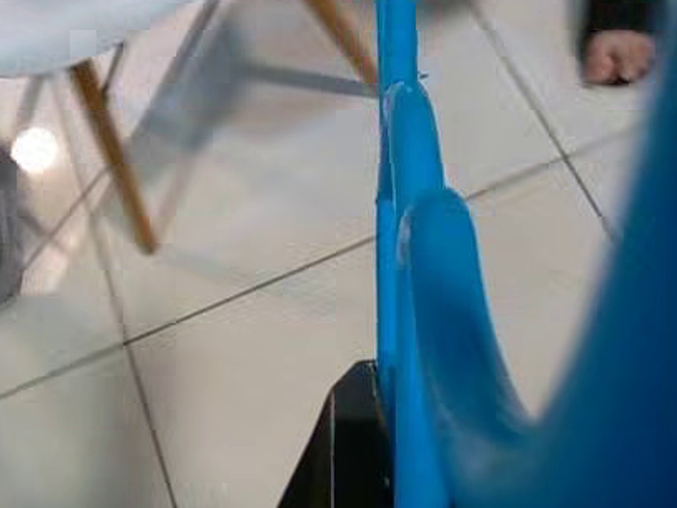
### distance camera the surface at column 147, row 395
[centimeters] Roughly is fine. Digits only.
80

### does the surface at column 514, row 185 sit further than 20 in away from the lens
yes

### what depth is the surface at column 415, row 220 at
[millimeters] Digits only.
76

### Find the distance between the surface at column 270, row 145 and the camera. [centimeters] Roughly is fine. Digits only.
92

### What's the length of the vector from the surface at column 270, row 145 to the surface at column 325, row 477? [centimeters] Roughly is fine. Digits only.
87

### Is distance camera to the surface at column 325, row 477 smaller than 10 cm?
yes

